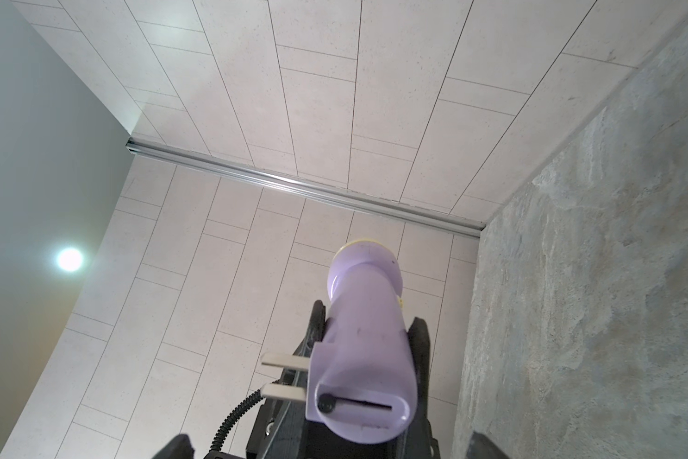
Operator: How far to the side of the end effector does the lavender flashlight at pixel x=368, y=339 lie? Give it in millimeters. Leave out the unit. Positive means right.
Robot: 16
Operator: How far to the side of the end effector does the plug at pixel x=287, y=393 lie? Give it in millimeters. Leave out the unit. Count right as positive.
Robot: -16
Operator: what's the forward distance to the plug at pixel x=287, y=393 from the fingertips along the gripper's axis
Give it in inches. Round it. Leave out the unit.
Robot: 1
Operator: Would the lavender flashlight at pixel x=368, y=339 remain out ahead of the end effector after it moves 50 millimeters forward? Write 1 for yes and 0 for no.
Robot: 0
